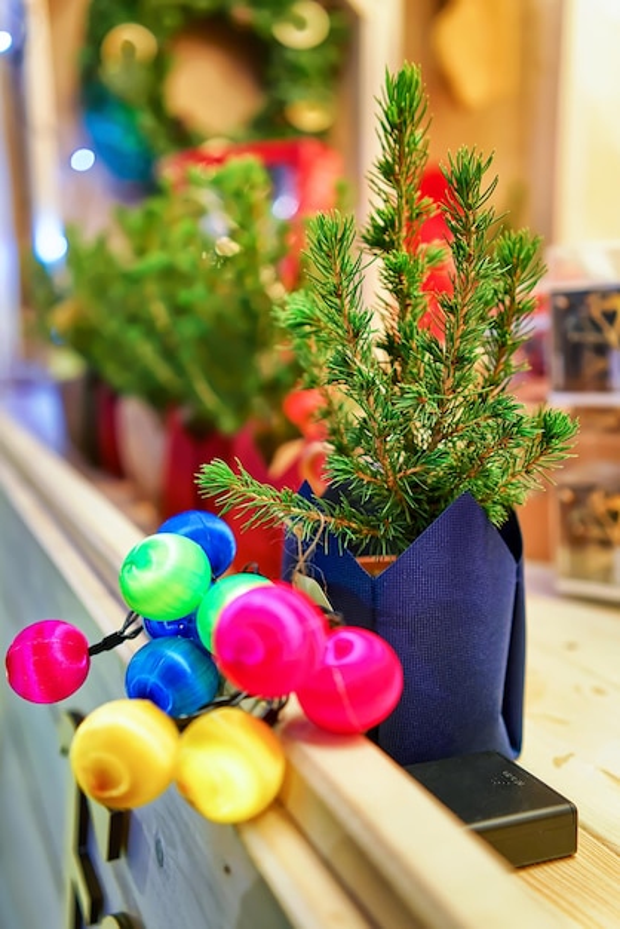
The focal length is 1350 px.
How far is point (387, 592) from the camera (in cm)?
66.1
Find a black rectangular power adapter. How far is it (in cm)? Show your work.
Position in the image: (503, 806)
Opposite edges: (410, 765), (576, 846)
Apparent size = sqrt((576 - 410)**2 + (846 - 765)**2) = 185 px
True size ~ 8.7 cm
Distance from the camera = focal length * true size / apparent size = 1350 * 8.7 / 185 = 63.5 cm
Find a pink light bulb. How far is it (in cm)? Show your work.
Position in the image: (269, 640)
Opposite edges: (229, 680), (309, 600)
Apparent size = sqrt((309 - 229)**2 + (680 - 600)**2) = 113 px
True size ~ 4.8 cm
Distance from the camera = focal length * true size / apparent size = 1350 * 4.8 / 113 = 57.3 cm
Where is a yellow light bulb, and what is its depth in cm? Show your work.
Position in the image: (229, 765)
Opposite edges: (221, 707), (238, 821)
Apparent size = sqrt((238 - 221)**2 + (821 - 707)**2) = 115 px
True size ~ 5.0 cm
Distance from the camera = focal length * true size / apparent size = 1350 * 5.0 / 115 = 58.7 cm
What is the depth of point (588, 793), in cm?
70.1
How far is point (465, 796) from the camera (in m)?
0.636
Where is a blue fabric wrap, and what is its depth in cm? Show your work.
Position in the image: (441, 631)
Opposite edges: (417, 539), (476, 750)
Apparent size = sqrt((476 - 417)**2 + (750 - 539)**2) = 219 px
True size ~ 11.0 cm
Distance from the camera = focal length * true size / apparent size = 1350 * 11.0 / 219 = 67.8 cm
